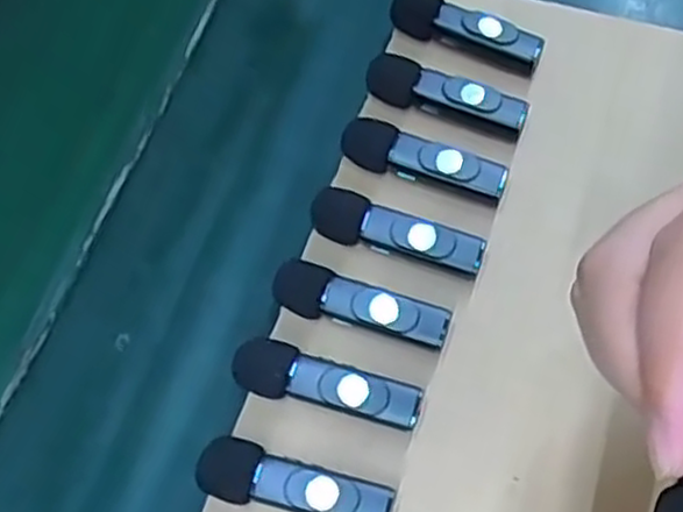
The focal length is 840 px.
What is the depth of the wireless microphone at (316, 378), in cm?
28.7
